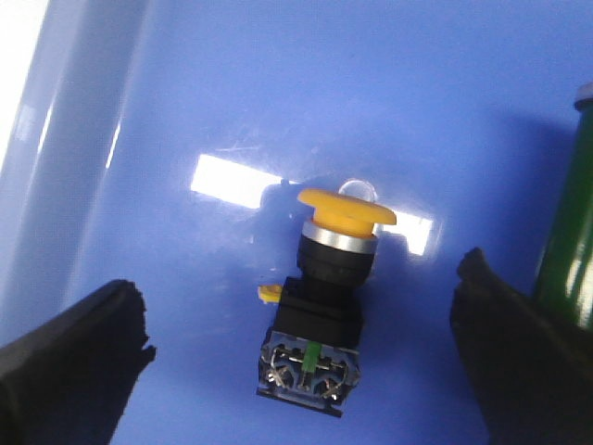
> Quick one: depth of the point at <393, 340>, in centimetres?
19.4
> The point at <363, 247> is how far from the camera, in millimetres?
162
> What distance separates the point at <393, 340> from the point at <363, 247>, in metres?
0.056
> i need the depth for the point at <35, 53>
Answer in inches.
6.9
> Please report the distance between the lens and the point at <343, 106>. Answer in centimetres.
19.7
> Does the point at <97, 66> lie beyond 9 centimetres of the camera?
yes
